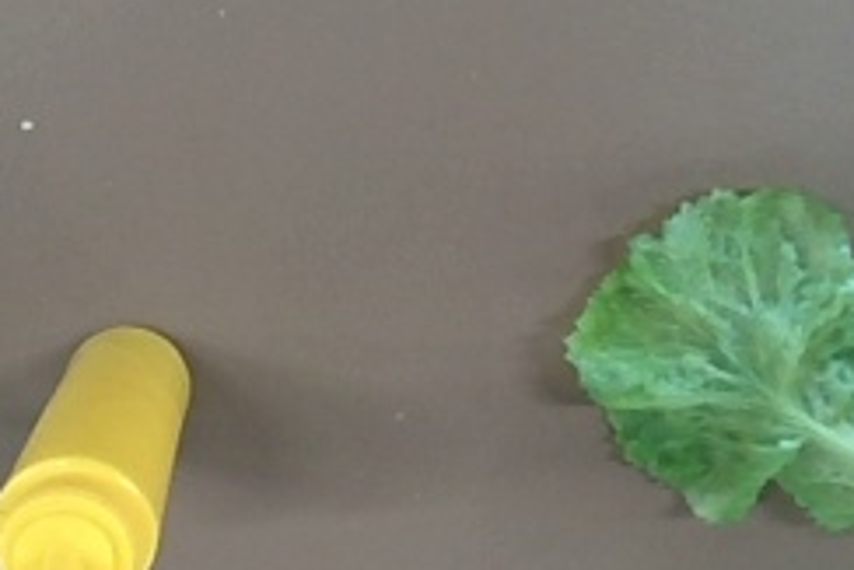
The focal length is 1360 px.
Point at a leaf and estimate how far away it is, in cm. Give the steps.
Position in the image: (750, 361)
Edges: (660, 221), (853, 529)
Apparent span = √((853 - 660)² + (529 - 221)²) = 363 px
Actual span ≈ 13.9 cm
Distance from the camera = focal length · actual span / apparent span = 1360 · 13.9 / 363 = 52.1 cm
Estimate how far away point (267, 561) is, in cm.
53.5
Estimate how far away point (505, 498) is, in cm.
52.7
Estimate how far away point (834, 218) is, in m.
0.488
